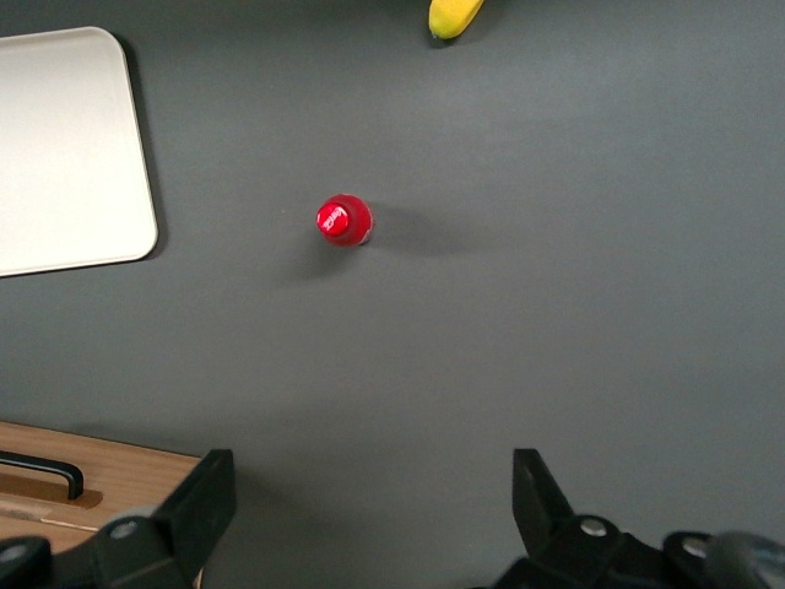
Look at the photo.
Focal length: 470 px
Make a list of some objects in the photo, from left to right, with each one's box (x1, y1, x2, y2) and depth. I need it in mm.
1. white tray: [0, 27, 157, 276], 551 mm
2. wooden drawer: [0, 422, 199, 553], 535 mm
3. red bottle: [316, 194, 374, 247], 414 mm

